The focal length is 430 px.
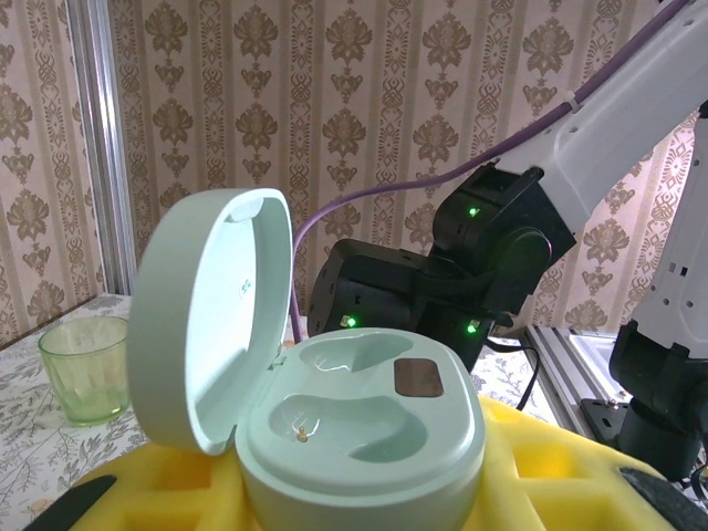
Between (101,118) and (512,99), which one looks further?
(101,118)

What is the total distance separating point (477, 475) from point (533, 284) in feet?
0.744

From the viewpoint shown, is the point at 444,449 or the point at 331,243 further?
the point at 331,243

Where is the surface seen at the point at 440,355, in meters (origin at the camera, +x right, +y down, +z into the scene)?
(0.017, 0.018, 0.088)

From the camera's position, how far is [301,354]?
0.304ft

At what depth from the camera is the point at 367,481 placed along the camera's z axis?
0.177 feet

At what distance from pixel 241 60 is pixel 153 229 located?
331 millimetres

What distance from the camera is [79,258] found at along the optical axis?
706 mm

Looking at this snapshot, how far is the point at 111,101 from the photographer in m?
0.687

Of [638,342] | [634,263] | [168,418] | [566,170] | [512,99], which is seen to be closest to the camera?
[168,418]

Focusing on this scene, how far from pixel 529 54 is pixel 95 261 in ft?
2.530

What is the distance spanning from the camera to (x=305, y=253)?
74.2cm

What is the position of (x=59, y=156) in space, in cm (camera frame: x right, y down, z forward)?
(-45.2, -16.6, 64.5)

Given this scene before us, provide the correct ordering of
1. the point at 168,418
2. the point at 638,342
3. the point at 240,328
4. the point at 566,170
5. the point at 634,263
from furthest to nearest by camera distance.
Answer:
1. the point at 634,263
2. the point at 638,342
3. the point at 566,170
4. the point at 240,328
5. the point at 168,418

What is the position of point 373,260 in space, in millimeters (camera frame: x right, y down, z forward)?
(10, -4, 267)

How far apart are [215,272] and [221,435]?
2.8 centimetres

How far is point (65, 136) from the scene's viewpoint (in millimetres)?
653

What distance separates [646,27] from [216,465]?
358mm

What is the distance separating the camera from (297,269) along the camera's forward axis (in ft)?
2.468

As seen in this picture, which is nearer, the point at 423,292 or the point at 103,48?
the point at 423,292

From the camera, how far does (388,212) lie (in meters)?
0.698

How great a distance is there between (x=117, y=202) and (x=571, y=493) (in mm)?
818

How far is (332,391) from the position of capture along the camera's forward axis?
0.255 feet
